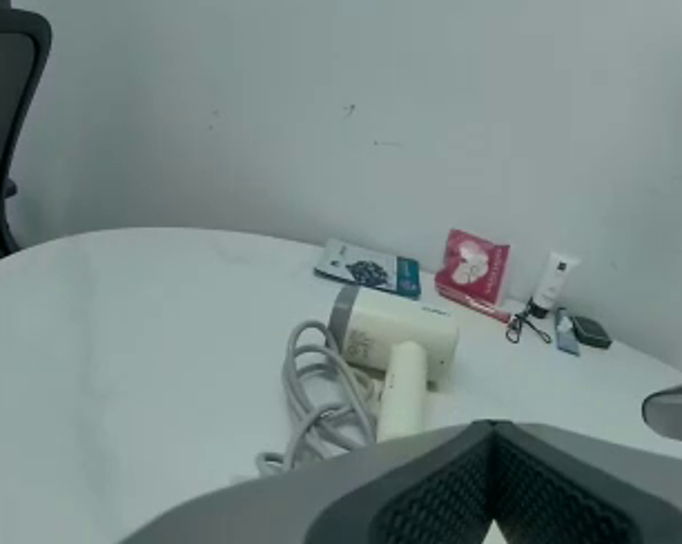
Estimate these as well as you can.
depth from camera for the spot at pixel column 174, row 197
roughly 0.669 m
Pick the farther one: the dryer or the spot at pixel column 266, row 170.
the spot at pixel column 266, row 170
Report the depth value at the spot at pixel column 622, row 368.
roughly 0.415 m
